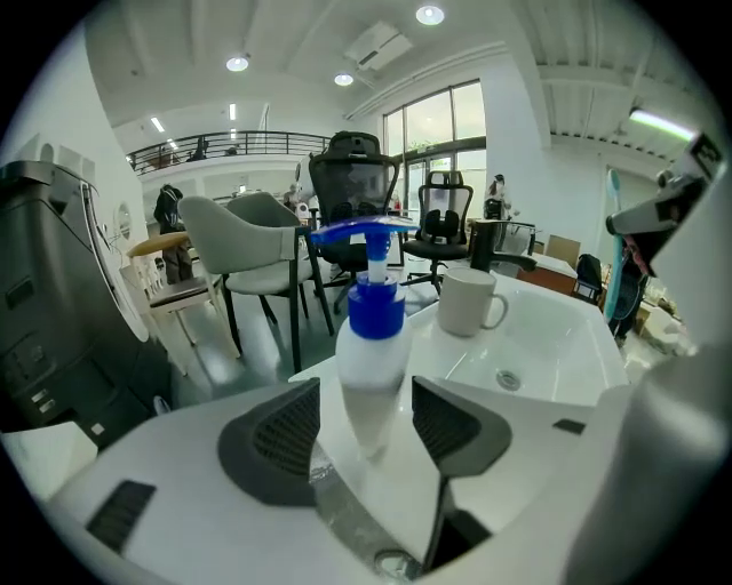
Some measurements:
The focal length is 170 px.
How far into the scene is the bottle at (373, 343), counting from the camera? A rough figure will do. around 9 cm
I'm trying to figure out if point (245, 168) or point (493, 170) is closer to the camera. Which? point (493, 170)
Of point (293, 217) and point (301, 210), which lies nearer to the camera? point (293, 217)
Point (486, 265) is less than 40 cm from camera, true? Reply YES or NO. YES
